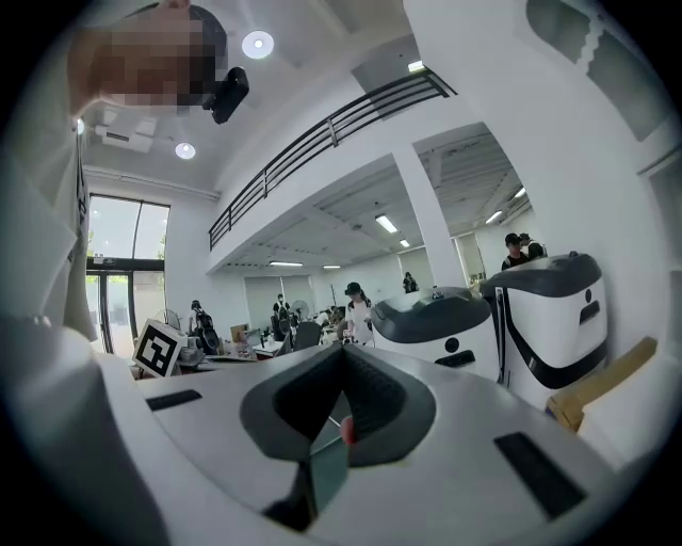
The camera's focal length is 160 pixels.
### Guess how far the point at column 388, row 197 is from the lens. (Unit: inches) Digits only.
108.7

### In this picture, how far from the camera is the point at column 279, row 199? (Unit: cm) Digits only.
221.1

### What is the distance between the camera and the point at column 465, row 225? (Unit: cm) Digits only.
457.2

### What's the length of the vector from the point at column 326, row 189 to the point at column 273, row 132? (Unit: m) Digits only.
2.665

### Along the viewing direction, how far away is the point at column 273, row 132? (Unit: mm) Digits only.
2828

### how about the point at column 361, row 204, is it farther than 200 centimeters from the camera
yes

